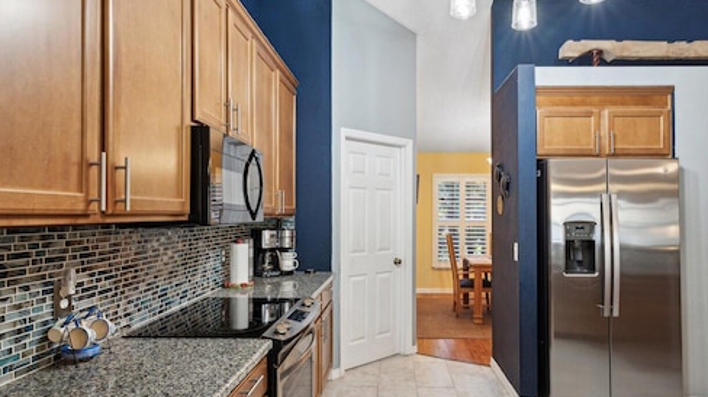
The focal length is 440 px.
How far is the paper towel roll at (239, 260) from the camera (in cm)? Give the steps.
Endpoints: (239, 240), (240, 287)
True size ≈ 30.8 cm
Apparent size = √((240 - 239)² + (287 - 240)²) = 47 px
Depth = focal length × true size / apparent size = 440 × 30.8 / 47 = 288.3 cm
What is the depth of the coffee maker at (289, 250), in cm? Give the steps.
Endpoints: (284, 226), (290, 273)
True size ≈ 38.0 cm
Apparent size = √((290 - 284)² + (273 - 226)²) = 47 px
Depth = focal length × true size / apparent size = 440 × 38.0 / 47 = 355.7 cm
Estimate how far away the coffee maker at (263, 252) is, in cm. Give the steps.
Endpoints: (264, 227), (266, 276)
True size ≈ 38.5 cm
Apparent size = √((266 - 264)² + (276 - 227)²) = 49 px
Depth = focal length × true size / apparent size = 440 × 38.5 / 49 = 345.7 cm
